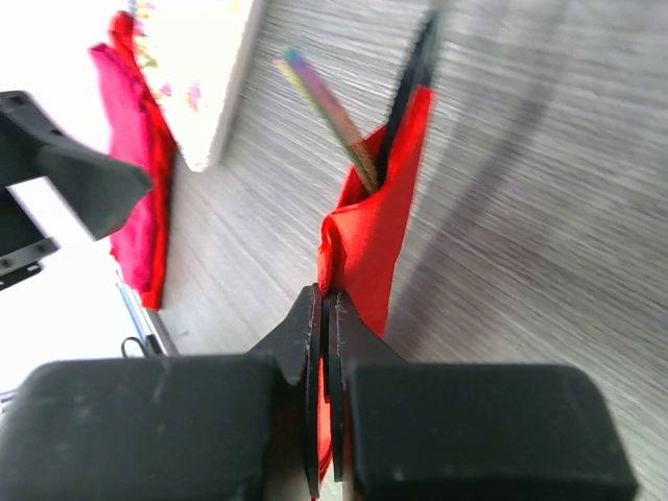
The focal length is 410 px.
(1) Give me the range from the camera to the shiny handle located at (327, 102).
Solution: 12.0 cm
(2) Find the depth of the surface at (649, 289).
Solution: 12.4 cm
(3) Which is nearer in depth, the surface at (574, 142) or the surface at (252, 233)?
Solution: the surface at (574, 142)
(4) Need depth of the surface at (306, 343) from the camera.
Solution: 9.1 cm
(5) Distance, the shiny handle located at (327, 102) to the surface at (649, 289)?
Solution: 11.3 cm
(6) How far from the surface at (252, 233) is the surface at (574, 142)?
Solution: 23.5 cm
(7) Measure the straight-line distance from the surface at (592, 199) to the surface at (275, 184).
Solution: 19.8 cm
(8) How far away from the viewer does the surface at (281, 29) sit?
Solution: 25.5 cm
